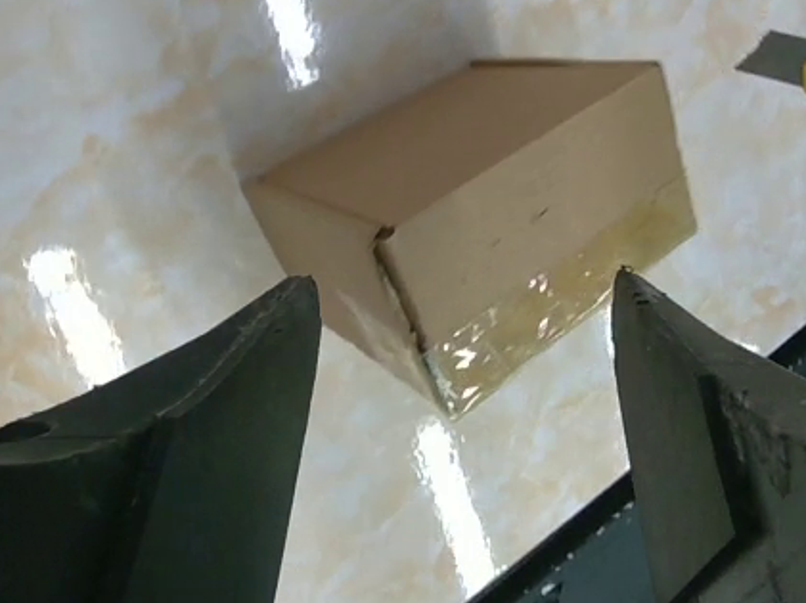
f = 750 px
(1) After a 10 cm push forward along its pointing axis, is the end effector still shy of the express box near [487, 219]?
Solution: no
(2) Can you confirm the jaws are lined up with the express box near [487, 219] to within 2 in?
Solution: yes
